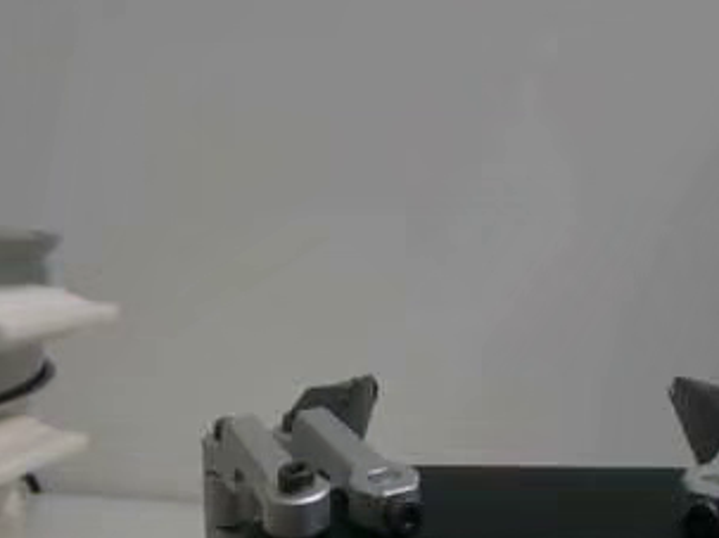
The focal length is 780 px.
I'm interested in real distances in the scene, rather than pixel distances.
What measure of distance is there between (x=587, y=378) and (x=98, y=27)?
498 mm

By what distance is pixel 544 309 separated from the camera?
0.613 metres

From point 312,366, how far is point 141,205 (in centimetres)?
19.6

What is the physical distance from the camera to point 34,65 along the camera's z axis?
693 mm

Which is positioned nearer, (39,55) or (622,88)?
(622,88)

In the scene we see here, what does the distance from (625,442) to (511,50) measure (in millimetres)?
327

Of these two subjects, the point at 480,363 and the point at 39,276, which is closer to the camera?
the point at 39,276

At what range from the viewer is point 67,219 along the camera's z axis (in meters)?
0.694

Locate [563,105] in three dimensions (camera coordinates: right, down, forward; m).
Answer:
(0.163, -0.130, 0.597)

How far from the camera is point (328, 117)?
64.4cm

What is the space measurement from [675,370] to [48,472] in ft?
1.706

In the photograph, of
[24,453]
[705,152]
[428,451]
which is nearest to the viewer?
[24,453]

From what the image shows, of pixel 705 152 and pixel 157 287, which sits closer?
pixel 705 152

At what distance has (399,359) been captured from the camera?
25.22 inches

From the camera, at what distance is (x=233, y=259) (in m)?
0.667

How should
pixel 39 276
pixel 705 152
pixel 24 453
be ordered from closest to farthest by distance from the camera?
pixel 24 453 < pixel 39 276 < pixel 705 152

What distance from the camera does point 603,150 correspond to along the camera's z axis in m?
0.592

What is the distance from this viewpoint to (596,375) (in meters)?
0.608

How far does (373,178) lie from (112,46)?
0.248 meters

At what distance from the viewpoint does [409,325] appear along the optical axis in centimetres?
63.7

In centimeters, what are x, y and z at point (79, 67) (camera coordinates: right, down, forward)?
(-23.1, -17.0, 68.5)

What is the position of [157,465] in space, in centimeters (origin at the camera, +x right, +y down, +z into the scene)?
(-16.1, 16.0, 68.9)

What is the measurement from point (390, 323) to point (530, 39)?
0.840ft
